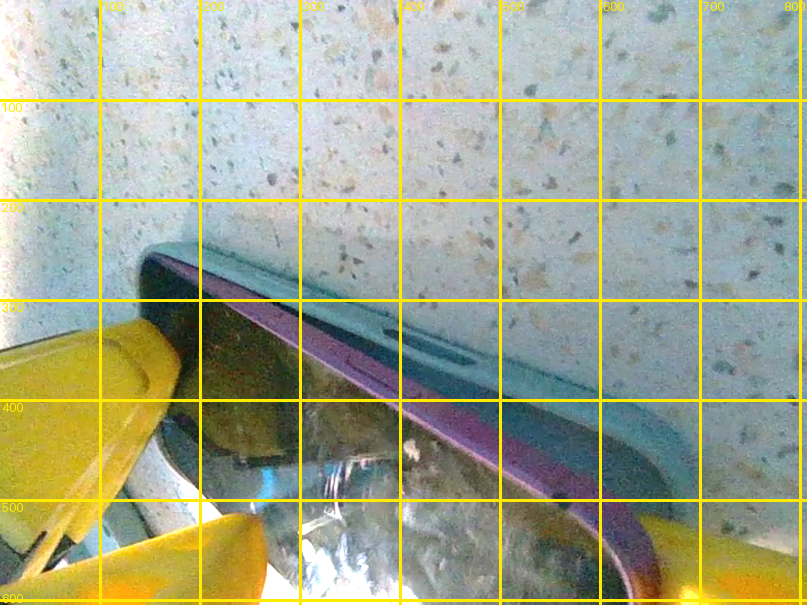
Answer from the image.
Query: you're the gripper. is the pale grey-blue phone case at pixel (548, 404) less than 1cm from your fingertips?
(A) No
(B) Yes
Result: A
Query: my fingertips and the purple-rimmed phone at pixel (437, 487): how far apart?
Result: 0.9cm
